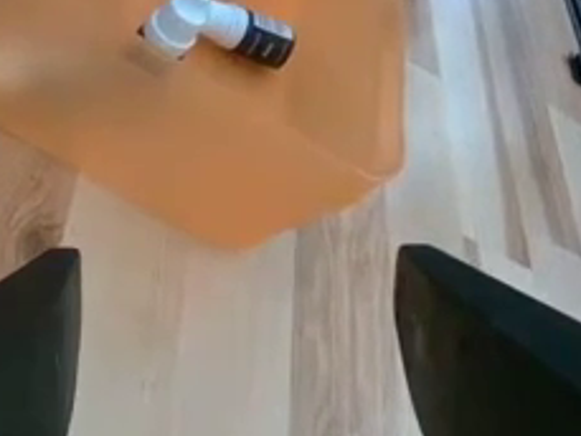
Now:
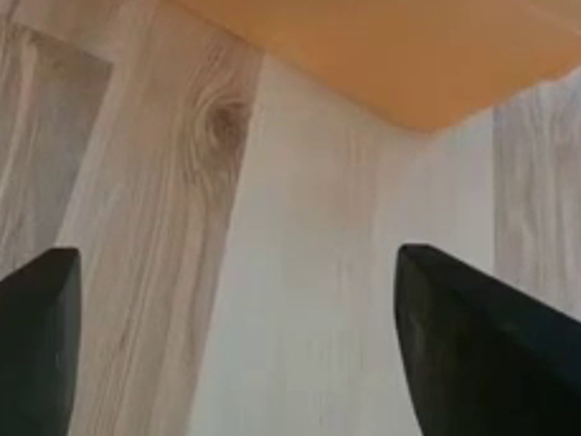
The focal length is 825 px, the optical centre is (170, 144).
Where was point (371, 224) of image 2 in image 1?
[177, 337]
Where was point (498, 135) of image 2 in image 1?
[300, 252]
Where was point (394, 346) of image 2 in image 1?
out of view
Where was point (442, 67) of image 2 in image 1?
[241, 193]
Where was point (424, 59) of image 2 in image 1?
[225, 186]
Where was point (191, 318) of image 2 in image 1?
out of view
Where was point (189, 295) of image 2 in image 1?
out of view
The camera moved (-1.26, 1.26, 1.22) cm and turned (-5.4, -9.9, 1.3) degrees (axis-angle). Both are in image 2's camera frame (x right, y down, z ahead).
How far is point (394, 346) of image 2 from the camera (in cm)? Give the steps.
In image 1: out of view, so can't triangulate
Estimated depth: about 22.6 cm
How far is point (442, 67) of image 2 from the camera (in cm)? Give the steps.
In image 1: (241, 193)
Lens distortion: small
Corrected for the turn = (241, 193) rotated by (5.4, 9.9, -1.3) degrees = (388, 112)
Shift in x = 388 - 442 = -54 px
Pixels from centre = 388 - 170 = 218 px
Depth = (focal length * move right - pixels from centre * move ahead) / shift = (825 * (-1.26) - 218 * 1.22) / (-54) = (-1039.5 - 265.96) / (-54) = -1305.46 / (-54) = 24.2 cm
